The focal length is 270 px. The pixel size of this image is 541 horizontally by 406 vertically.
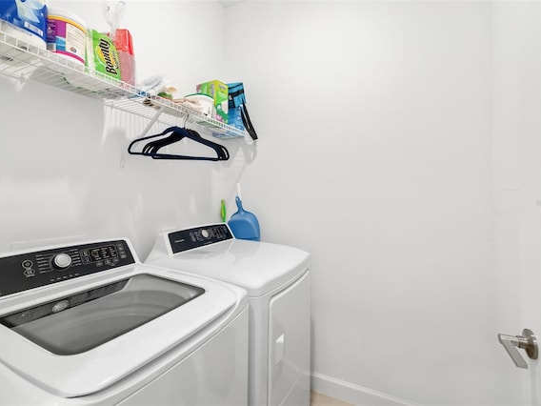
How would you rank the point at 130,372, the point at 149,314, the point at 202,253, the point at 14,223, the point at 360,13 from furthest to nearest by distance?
1. the point at 360,13
2. the point at 202,253
3. the point at 14,223
4. the point at 149,314
5. the point at 130,372

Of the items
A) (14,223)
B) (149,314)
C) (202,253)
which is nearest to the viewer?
(149,314)

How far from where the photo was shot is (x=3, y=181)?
1.00 meters

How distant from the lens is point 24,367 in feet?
1.77

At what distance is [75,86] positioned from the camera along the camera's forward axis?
112 cm

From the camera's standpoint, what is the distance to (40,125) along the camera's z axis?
3.62 feet

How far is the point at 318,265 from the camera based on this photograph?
1.92m

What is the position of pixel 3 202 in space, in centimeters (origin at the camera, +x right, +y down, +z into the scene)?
(-100, 0, 100)

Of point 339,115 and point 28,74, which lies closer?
point 28,74

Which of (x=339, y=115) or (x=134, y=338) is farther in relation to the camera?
(x=339, y=115)

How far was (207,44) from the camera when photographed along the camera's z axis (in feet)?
6.78

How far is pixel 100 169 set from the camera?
1334 millimetres

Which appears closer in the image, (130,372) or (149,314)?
(130,372)

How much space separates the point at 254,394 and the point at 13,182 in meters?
1.25

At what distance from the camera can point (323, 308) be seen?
192 centimetres

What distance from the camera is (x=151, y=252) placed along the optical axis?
4.83ft

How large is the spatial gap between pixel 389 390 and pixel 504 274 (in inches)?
40.4

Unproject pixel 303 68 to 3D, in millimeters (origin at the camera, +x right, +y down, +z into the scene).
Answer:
(235, -971, 1964)

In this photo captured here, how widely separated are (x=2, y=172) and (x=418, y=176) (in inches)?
78.7

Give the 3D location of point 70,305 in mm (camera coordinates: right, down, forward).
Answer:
(-648, 331, 866)

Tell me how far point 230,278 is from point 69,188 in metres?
0.83

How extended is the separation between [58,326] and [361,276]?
1594 millimetres

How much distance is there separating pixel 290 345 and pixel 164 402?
0.82 metres
